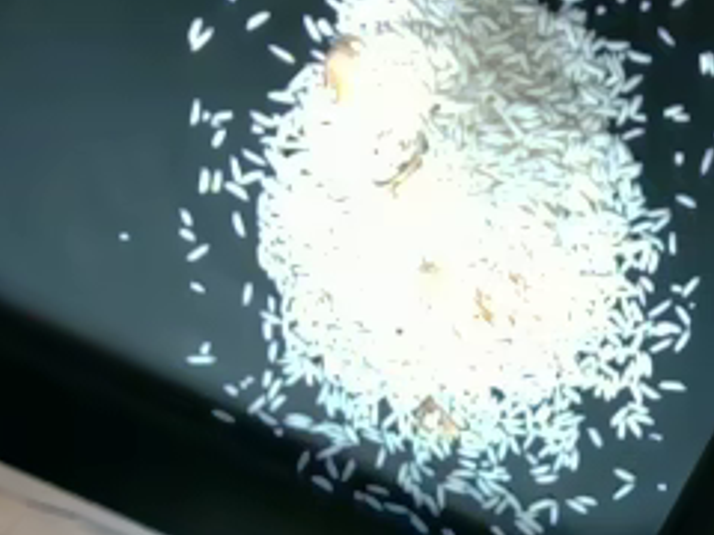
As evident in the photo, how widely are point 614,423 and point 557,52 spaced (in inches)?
3.89

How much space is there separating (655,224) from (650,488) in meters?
0.07

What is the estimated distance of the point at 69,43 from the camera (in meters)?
0.26

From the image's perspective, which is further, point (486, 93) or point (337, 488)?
point (337, 488)

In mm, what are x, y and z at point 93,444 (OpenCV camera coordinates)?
(-63, 44, 255)

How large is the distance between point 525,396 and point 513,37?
93mm

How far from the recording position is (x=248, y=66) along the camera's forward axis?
253 millimetres

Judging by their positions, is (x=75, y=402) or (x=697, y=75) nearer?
(x=697, y=75)

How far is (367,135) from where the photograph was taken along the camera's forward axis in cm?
25.0

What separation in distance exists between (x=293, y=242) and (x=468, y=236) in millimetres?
45

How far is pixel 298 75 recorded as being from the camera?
0.25 metres

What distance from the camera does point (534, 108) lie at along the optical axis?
24.3cm

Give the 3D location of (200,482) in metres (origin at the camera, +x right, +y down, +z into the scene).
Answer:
(-0.038, 0.055, 0.256)

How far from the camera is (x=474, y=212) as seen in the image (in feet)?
0.81

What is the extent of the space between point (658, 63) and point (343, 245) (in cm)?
9.3

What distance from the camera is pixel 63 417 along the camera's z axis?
0.864 ft

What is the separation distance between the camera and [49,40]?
261 mm

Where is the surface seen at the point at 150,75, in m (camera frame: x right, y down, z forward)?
(-0.050, -0.048, 0.258)

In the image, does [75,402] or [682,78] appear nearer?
[682,78]

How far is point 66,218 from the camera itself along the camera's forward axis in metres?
0.27

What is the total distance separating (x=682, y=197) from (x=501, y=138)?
0.05 metres
